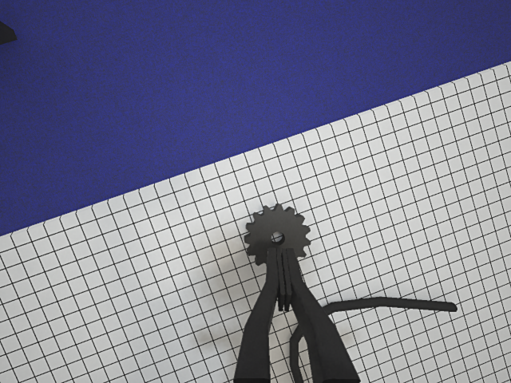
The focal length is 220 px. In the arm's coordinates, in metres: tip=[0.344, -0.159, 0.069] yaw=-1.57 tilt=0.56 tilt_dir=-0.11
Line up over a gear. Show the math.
Gear: pixel (272, 225)
Going straight down, the gripper lands at: (276, 250)
Offset right in the picture ≈ -0.002 m
Offset up in the picture ≈ 0.016 m
Picture right, in the arm's axes = (cos(yaw), sin(yaw)) = (cos(-1.57), sin(-1.57)) = (0.001, -1.000)
Picture up, in the arm's axes = (-sin(yaw), cos(yaw)) = (1.000, 0.001)
Move = offset right * picture right + offset up * picture up = -0.002 * (0.001, -1.000) + 0.016 * (1.000, 0.001) = (0.016, 0.002) m
New position = tip + move = (0.344, -0.159) + (0.016, 0.002) = (0.360, -0.157) m
Distance to move = sqrt(0.016^2 + 0.002^2) = 0.016 m
Lined up before moving (within 0.02 m)? 0.016 < 0.02, so yes
